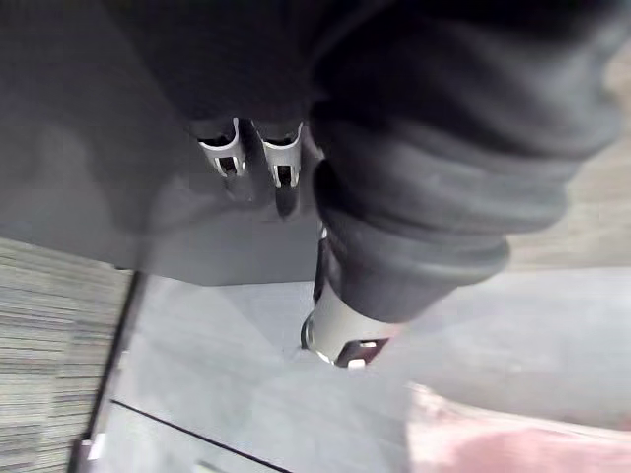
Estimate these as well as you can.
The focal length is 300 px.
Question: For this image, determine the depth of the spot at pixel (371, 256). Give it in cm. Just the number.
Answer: 6.3

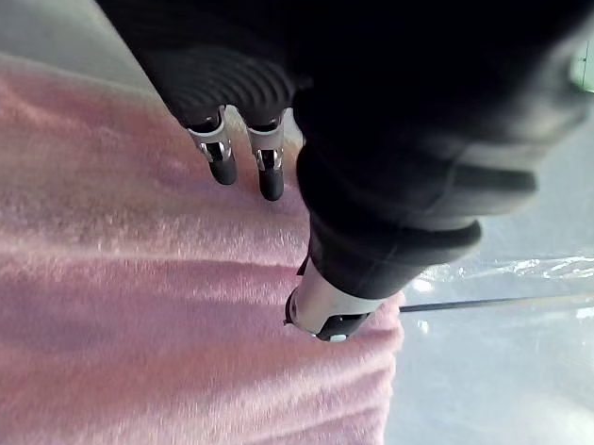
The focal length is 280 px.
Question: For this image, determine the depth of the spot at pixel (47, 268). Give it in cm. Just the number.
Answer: 14.9

